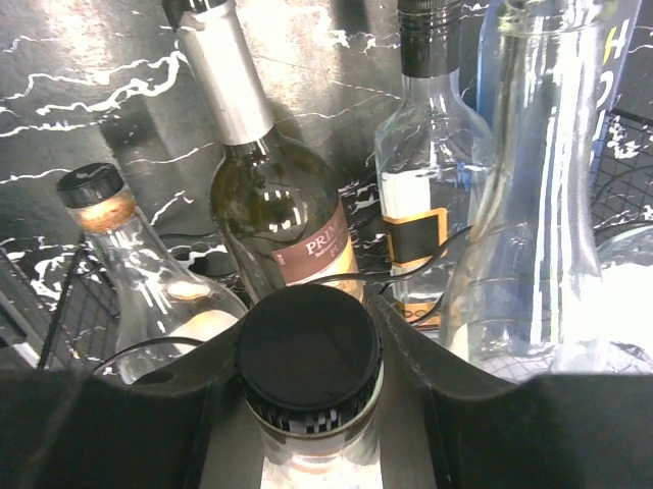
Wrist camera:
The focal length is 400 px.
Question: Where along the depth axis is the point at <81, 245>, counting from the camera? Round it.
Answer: Depth: 27 centimeters.

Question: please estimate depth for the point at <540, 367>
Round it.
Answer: Close to 20 centimeters.

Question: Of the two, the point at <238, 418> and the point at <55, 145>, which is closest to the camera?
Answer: The closer one is the point at <238, 418>.

